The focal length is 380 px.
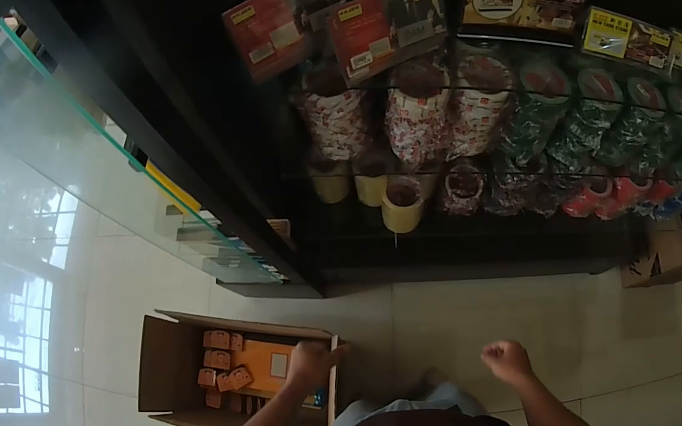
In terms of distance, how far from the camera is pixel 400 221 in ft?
2.899

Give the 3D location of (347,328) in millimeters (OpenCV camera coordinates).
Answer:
(19, 465, 1472)

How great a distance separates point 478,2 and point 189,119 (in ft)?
1.570

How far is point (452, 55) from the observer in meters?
0.601

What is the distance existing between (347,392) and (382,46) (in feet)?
4.283

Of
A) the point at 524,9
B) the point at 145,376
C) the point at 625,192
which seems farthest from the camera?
the point at 145,376

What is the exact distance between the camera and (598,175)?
79.9 centimetres

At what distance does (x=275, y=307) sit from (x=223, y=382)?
384mm

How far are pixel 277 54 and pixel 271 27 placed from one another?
45 millimetres

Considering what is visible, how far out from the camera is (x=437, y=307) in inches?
56.91

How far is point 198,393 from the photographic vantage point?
1285mm

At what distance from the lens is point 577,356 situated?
47.12 inches

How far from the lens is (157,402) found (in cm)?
102.4

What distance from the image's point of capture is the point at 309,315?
1482mm

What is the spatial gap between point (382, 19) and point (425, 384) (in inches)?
53.11

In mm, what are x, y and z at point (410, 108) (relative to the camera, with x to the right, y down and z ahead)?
(103, -159, 550)

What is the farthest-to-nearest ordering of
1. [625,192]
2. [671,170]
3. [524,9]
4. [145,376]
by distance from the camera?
[145,376], [625,192], [671,170], [524,9]

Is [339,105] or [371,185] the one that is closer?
[339,105]

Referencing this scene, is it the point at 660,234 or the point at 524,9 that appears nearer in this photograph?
the point at 524,9

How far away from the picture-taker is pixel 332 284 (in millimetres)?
1418

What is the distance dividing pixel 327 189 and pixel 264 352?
28.05 inches

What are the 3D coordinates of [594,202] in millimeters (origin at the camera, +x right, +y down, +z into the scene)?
(620, -36, 778)

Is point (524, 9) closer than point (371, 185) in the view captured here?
Yes
